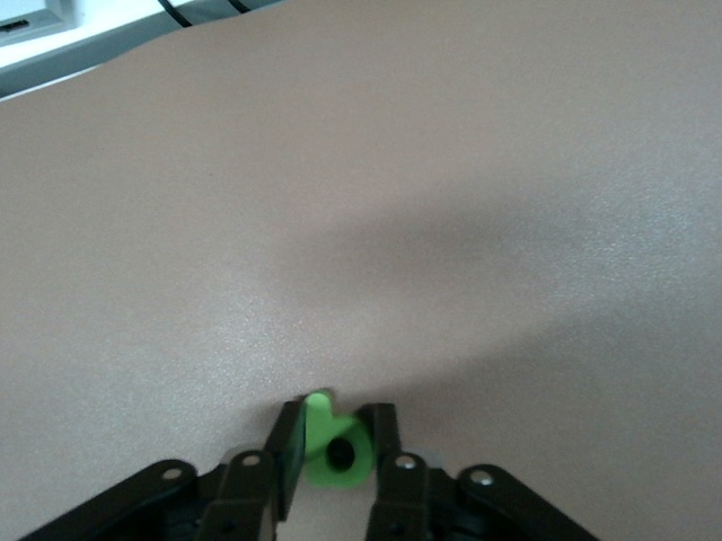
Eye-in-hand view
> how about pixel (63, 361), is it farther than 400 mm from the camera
no
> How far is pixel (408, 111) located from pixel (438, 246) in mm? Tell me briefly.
Looks like 55 mm.
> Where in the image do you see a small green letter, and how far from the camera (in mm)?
(335, 453), 156 mm
